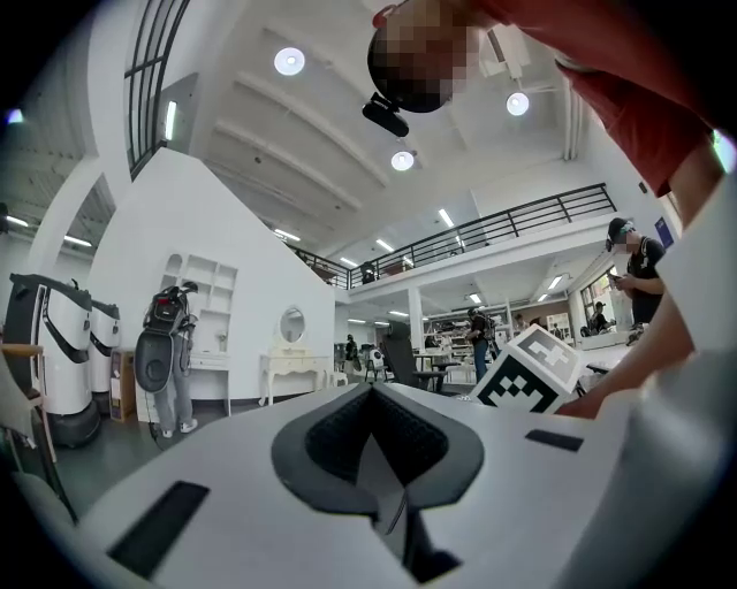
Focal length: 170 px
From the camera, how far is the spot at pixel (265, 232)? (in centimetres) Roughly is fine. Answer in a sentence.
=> The camera sees the spot at pixel (265, 232) at a depth of 257 cm.
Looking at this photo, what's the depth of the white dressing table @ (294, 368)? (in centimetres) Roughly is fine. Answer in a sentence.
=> From where the picture was taken, the white dressing table @ (294, 368) is about 220 cm away.
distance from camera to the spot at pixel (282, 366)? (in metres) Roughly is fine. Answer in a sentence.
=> The spot at pixel (282, 366) lies at roughly 2.07 m from the camera.
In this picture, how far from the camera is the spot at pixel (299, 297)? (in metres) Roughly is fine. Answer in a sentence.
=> Looking through the camera, the spot at pixel (299, 297) is about 2.90 m away.
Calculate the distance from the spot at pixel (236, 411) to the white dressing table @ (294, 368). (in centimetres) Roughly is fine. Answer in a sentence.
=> Taking depth into account, the spot at pixel (236, 411) and the white dressing table @ (294, 368) are 94 cm apart.
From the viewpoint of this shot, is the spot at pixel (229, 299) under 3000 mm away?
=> yes
